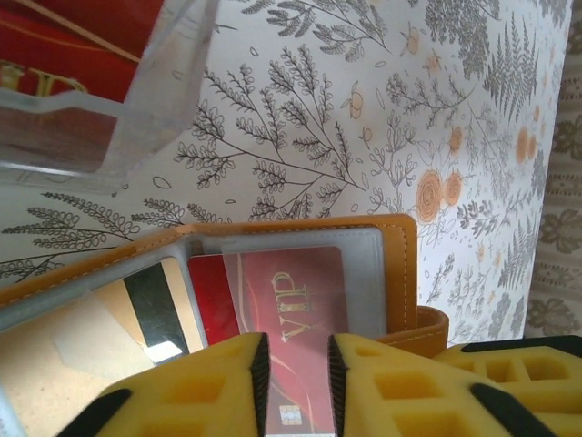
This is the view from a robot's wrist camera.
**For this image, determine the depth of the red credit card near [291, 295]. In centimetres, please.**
Around 12.4 centimetres.

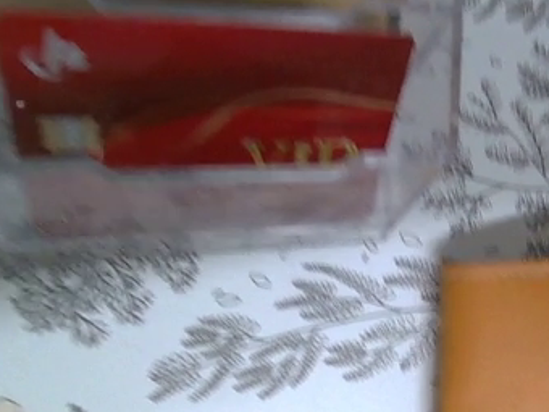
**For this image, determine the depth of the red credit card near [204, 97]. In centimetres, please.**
Around 14.2 centimetres.

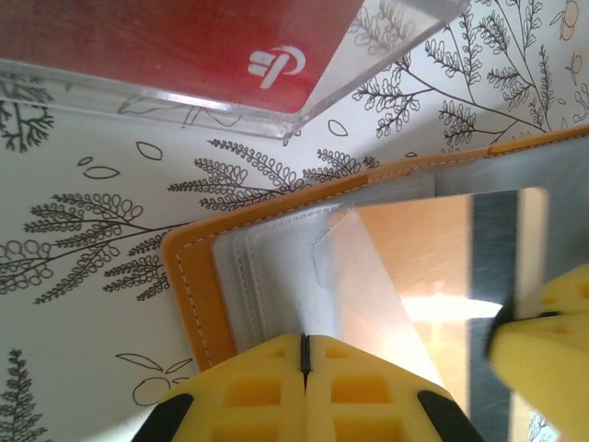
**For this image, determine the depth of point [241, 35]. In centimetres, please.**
Around 6.0 centimetres.

